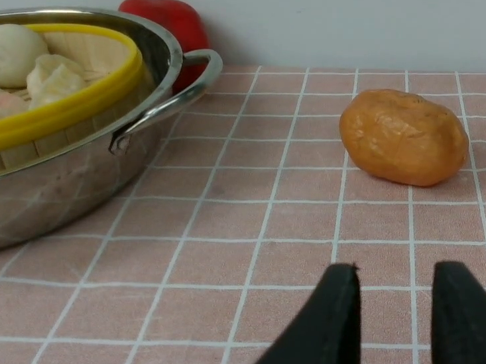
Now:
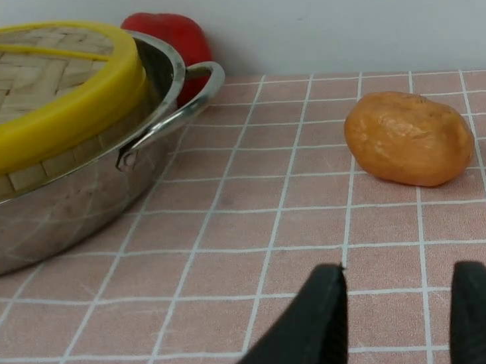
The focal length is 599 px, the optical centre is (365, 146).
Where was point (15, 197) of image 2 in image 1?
[6, 175]
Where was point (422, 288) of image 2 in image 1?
[411, 287]
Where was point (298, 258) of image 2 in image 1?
[287, 251]
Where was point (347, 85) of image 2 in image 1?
[343, 80]
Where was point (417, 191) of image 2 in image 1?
[409, 191]
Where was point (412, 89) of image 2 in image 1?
[407, 88]
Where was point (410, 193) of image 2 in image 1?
[402, 192]
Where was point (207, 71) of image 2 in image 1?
[205, 58]
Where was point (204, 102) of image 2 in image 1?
[201, 90]
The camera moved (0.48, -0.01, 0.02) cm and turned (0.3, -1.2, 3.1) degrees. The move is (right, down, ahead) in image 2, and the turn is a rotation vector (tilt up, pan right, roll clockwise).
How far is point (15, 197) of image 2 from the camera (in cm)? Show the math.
Match in image 1: (6, 175)
Lens distortion: small
With the camera's turn undone = (6, 175) rotated by (-0.3, 1.2, -3.1) degrees = (25, 197)
Shift in x = 25 - 15 = 10 px
Pixels from centre = 25 - 365 = -340 px
Depth = (focal length * move right - pixels from centre * move ahead) / shift = (599 * 0.48 - (-340) * 0.02) / 10 = (287.52 - (-6.8)) / 10 = 294.32 / 10 = 29.4 cm
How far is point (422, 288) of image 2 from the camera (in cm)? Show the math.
Match in image 1: (411, 287)
Lens distortion: small
With the camera's turn undone = (411, 287) rotated by (-0.3, 1.2, -3.1) degrees = (431, 288)
Shift in x = 431 - 422 = 9 px, too small to triangulate
Depth: about 31.0 cm
